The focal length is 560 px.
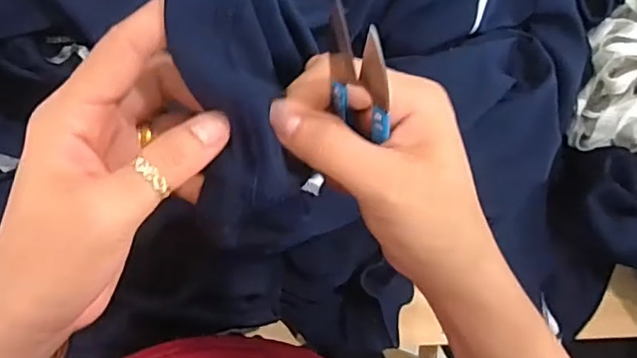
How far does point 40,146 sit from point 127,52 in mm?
46

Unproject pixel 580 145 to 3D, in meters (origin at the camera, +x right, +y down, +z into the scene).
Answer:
(0.252, -0.034, 0.561)

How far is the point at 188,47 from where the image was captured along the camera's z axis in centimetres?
19.3

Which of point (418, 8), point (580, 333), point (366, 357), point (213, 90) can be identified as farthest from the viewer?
point (580, 333)

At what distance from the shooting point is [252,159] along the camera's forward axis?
0.21 meters

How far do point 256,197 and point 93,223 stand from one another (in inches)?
2.41

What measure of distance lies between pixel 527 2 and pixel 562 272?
0.917ft

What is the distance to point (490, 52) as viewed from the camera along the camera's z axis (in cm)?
46.5

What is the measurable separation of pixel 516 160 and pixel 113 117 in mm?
372

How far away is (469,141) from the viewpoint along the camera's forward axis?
0.45 m

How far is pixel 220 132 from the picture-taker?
20.4cm

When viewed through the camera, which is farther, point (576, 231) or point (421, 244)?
point (576, 231)

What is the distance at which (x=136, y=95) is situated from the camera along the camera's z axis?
21.4 centimetres

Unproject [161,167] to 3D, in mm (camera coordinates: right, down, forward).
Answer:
(-55, -4, 189)

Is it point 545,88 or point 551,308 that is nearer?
point 545,88

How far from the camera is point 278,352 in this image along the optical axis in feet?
1.43

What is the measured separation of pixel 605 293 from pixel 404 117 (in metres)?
0.50

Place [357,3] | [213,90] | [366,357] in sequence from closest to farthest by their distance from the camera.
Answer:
1. [213,90]
2. [357,3]
3. [366,357]

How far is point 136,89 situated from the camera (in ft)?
0.70

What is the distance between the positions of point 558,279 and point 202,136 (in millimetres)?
501

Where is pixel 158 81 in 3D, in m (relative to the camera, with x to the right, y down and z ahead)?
(-0.064, -0.039, 0.216)

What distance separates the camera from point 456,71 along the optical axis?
45.4 cm

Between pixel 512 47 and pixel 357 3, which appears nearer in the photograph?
pixel 357 3
